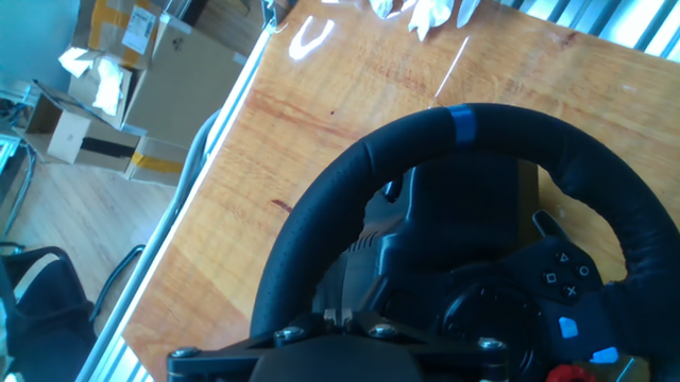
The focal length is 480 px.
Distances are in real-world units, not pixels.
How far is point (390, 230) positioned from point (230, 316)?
0.327m

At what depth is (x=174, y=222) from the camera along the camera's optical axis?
668mm

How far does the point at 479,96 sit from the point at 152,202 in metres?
1.740

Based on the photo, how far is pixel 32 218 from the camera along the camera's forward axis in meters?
2.400

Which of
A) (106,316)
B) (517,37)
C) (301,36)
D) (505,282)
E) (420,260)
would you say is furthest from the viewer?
(106,316)

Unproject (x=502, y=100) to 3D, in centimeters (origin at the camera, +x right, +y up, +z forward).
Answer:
(15.2, 8.3, 46.1)

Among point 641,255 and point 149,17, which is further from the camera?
point 149,17

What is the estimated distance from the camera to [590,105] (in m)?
0.420

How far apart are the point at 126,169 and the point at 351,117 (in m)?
1.426

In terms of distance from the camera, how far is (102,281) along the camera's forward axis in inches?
80.36

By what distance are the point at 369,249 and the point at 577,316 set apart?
141mm

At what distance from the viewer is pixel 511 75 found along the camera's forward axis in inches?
18.09

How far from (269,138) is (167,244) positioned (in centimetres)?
21.5

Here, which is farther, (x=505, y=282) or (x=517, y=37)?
(x=517, y=37)

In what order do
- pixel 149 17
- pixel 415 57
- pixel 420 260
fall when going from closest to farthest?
pixel 420 260
pixel 415 57
pixel 149 17

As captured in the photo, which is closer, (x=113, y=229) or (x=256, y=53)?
(x=256, y=53)

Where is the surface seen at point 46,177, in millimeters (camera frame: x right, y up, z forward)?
(-1469, 45, 2387)

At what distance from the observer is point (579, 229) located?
0.409 meters

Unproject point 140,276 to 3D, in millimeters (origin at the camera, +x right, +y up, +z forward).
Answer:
(-287, -127, 684)

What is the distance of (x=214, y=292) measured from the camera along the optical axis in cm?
61.1

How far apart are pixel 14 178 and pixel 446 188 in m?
2.849

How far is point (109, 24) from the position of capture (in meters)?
1.376

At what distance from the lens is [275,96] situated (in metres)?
0.613
